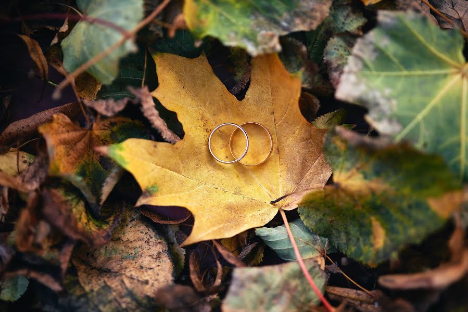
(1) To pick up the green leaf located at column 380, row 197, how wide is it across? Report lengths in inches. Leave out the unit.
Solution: 2.7
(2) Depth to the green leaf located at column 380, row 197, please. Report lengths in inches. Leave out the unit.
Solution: 8.0
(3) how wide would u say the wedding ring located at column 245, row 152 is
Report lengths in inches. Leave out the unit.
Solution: 0.8
